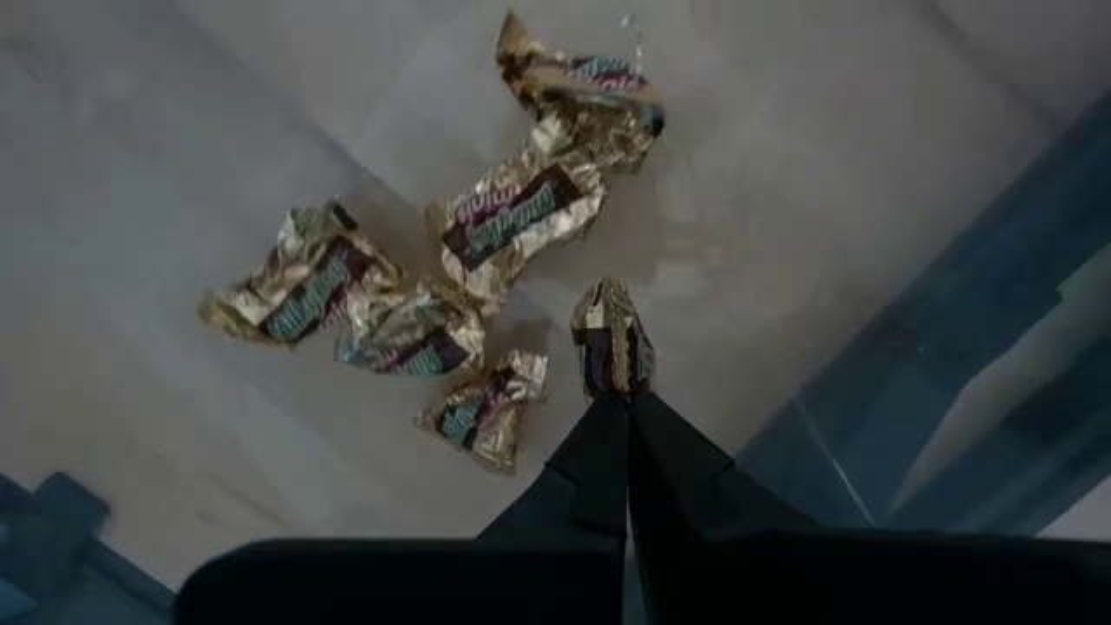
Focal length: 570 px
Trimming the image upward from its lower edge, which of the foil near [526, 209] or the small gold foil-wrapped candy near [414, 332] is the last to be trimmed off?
The foil
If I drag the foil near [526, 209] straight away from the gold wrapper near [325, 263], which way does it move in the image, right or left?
Right
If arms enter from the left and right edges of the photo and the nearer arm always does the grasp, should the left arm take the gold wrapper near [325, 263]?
Yes
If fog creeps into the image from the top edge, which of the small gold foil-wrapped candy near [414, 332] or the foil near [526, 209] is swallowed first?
The foil
